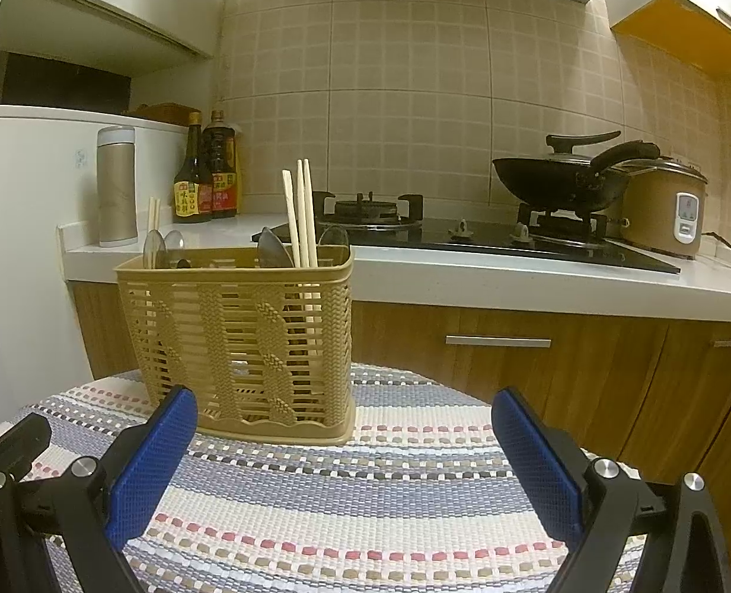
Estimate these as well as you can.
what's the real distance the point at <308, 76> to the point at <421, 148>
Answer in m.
0.383 meters
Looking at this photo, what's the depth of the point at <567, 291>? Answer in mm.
405 millimeters
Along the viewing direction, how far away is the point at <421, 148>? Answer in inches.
36.3 inches
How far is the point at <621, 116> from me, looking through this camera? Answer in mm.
808 millimeters
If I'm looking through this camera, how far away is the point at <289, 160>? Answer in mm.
964 millimeters
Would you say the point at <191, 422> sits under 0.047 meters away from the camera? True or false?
False
